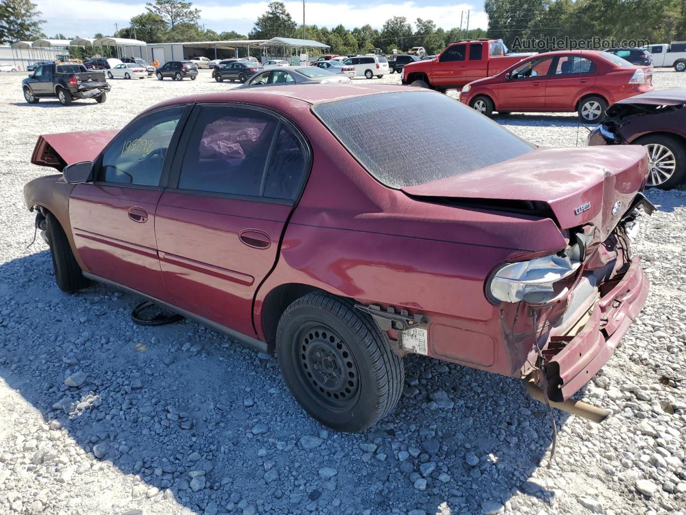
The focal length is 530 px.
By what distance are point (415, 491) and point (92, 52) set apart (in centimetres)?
7943

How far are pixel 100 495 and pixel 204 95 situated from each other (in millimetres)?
2274

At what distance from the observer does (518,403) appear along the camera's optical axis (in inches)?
116

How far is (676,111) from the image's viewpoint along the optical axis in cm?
630

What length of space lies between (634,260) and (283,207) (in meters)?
2.14

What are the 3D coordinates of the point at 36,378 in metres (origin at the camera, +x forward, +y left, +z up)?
(3.34, 1.94, -0.77)

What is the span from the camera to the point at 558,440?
8.66 ft

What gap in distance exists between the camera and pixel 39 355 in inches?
142

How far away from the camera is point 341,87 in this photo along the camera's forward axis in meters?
3.15

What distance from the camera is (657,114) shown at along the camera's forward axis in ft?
21.0

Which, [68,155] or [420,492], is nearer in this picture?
[420,492]

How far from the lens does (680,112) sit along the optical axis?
6262 mm

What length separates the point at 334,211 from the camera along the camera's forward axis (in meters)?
2.42

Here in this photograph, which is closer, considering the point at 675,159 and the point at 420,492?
the point at 420,492

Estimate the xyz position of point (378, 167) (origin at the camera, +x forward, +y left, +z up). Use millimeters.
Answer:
(2492, -168, 424)

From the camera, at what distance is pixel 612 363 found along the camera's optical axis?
10.6ft

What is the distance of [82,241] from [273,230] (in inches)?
84.7

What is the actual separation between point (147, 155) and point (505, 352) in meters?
2.64

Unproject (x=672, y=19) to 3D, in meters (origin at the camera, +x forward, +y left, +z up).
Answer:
(52.19, -32.60, 23.58)

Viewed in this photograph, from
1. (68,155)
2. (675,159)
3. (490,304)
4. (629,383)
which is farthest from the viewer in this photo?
(675,159)

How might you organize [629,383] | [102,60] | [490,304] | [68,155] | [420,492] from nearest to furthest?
1. [490,304]
2. [420,492]
3. [629,383]
4. [68,155]
5. [102,60]

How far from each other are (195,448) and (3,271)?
11.7ft

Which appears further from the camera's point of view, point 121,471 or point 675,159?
point 675,159
